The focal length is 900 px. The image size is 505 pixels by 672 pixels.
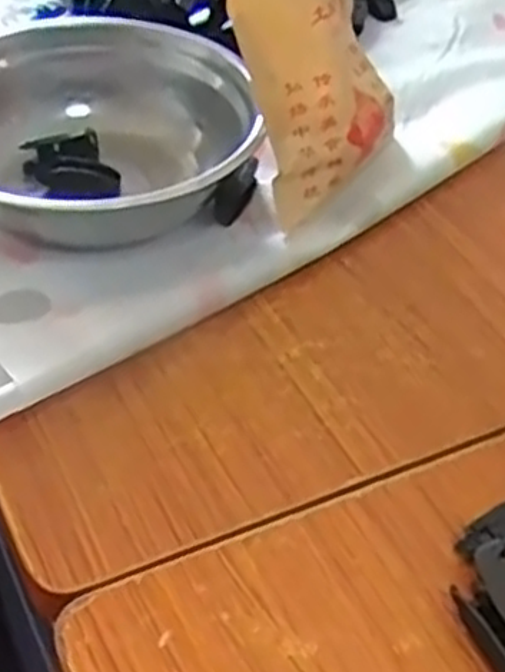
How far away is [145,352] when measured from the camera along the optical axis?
45.4 centimetres

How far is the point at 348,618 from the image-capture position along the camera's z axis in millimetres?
374

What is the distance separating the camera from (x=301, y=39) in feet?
1.630

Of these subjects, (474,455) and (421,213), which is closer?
(474,455)

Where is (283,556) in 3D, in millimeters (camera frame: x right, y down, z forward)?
(14, 97, 391)

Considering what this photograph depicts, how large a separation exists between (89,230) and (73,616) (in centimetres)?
20.8

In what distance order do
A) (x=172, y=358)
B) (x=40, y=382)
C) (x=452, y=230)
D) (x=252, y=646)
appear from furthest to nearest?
(x=452, y=230), (x=172, y=358), (x=40, y=382), (x=252, y=646)

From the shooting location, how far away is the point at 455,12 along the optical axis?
74.4 centimetres

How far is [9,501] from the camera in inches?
15.30

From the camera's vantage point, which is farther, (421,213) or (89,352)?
(421,213)

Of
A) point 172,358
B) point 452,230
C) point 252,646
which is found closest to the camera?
point 252,646

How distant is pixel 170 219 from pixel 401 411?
0.163 meters

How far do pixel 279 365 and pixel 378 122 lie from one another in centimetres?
17.8

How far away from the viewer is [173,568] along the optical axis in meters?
0.381

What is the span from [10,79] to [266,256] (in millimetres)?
207

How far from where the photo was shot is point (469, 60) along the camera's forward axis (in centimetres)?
69.0

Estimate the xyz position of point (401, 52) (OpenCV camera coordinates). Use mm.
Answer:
(109, -210, 693)

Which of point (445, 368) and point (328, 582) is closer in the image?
point (328, 582)

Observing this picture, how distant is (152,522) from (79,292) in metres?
0.136

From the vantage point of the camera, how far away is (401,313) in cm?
50.7

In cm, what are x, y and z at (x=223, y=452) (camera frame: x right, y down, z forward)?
(-1.4, 5.6, 42.8)

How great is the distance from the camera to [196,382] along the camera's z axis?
449mm

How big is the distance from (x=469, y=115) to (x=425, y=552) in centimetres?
34.7
